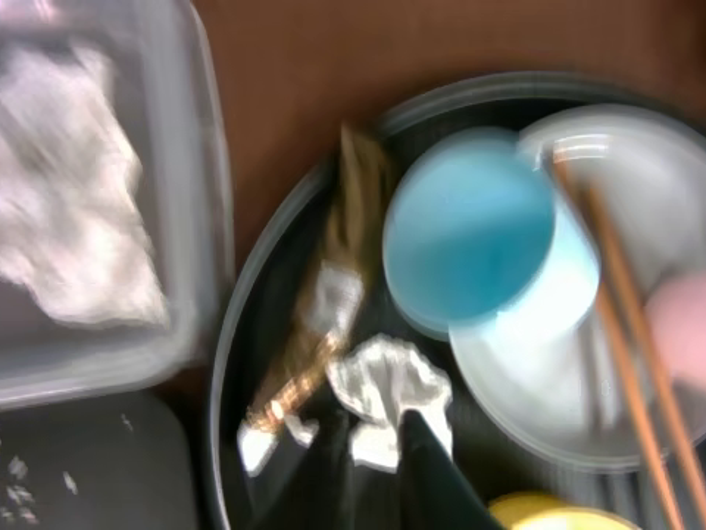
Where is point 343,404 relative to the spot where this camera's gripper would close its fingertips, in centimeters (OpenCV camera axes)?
(-0.9, 3.9, 15.5)

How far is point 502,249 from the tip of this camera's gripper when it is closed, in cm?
14.8

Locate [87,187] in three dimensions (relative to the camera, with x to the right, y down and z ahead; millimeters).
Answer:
(-126, -37, 234)

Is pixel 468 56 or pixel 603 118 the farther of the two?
pixel 468 56

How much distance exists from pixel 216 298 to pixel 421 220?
0.362 ft

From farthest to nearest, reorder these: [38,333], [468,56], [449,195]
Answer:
[468,56], [38,333], [449,195]

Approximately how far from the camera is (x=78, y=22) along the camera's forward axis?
0.252 metres

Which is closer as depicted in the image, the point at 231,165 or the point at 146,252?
the point at 146,252

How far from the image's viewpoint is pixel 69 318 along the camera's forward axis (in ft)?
0.791

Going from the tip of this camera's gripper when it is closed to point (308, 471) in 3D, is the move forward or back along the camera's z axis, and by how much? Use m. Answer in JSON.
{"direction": "back", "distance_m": 0.026}

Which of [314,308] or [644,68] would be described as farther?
[644,68]

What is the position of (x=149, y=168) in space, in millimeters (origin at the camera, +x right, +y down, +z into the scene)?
(-104, -49, 249)

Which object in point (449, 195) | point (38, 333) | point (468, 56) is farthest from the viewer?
point (468, 56)

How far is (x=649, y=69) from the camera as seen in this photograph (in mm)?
282

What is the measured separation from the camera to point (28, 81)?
0.759 feet

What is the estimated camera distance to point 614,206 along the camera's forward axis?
0.879 feet

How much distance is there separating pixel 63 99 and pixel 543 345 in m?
0.276

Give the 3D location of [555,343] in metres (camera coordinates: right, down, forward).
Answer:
(0.115, 0.045, 0.264)

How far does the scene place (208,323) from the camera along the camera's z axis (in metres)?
0.245

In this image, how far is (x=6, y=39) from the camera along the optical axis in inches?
9.88

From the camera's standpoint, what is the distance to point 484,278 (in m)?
0.221

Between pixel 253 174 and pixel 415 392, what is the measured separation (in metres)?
0.143

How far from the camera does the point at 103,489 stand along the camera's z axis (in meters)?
0.246

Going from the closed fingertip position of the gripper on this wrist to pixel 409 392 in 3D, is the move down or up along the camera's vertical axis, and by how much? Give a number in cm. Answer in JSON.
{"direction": "down", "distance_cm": 3.0}

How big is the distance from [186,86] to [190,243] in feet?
0.273

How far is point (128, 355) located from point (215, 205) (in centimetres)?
8.7

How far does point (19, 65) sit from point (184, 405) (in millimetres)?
184
